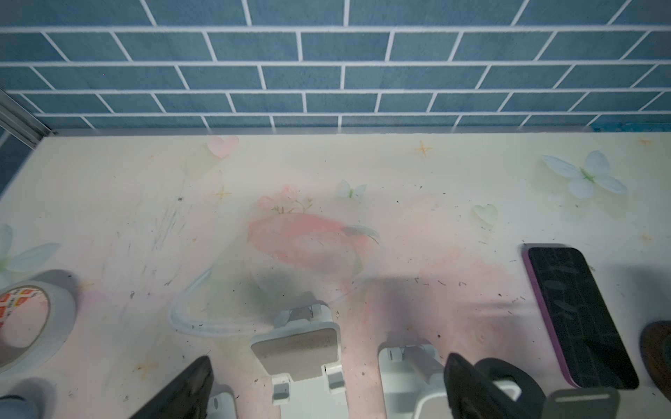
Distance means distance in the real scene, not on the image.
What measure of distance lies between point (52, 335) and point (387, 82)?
526 millimetres

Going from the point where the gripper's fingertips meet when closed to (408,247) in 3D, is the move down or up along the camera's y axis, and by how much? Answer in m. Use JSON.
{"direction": "up", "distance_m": 0.028}

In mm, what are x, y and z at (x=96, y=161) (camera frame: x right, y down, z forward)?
(-382, -107, 390)

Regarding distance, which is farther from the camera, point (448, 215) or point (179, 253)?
point (448, 215)

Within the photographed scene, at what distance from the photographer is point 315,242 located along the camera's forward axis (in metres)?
0.323

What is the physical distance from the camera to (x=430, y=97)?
15.49 inches

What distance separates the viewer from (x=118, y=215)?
344mm

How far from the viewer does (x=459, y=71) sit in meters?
0.357

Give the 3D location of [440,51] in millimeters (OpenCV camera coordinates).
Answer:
(162, -236, 334)

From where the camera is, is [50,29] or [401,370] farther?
[50,29]

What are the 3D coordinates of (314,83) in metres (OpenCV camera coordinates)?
(-0.020, -0.217, 0.375)

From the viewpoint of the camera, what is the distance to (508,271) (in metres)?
0.304

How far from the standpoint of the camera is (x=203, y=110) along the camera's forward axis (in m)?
0.417

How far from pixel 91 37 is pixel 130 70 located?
0.046m

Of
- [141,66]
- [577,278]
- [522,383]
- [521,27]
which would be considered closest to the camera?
[522,383]

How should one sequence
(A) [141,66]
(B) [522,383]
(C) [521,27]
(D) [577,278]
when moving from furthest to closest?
(A) [141,66] > (C) [521,27] > (D) [577,278] > (B) [522,383]

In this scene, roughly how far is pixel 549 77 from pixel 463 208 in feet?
0.789

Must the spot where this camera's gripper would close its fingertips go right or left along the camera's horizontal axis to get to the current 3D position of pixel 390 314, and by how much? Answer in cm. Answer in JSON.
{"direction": "right", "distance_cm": 7.8}

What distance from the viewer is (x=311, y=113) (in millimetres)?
420

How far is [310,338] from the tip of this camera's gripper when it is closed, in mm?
79

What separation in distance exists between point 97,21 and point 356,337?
0.499 meters

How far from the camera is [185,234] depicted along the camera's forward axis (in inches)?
12.98

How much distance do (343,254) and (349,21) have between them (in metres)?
0.284

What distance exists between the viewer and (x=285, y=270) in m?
0.306

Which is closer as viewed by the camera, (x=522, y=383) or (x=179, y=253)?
(x=522, y=383)

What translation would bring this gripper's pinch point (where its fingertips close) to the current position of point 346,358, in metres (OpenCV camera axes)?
(0.023, 0.083, 0.168)

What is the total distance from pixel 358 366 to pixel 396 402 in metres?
0.048
